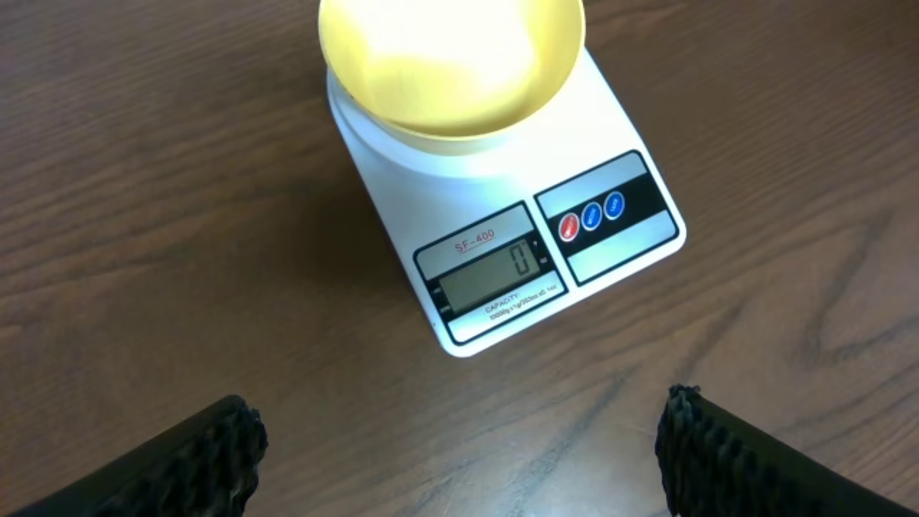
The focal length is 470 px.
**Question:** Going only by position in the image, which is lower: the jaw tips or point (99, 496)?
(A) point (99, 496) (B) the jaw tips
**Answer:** (A)

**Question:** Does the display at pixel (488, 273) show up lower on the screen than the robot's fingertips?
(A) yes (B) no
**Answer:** (B)

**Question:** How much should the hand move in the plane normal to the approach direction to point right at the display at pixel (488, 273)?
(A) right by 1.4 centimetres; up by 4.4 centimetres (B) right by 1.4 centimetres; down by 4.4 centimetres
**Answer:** (B)

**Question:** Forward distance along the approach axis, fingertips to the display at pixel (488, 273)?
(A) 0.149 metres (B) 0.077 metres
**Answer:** (A)

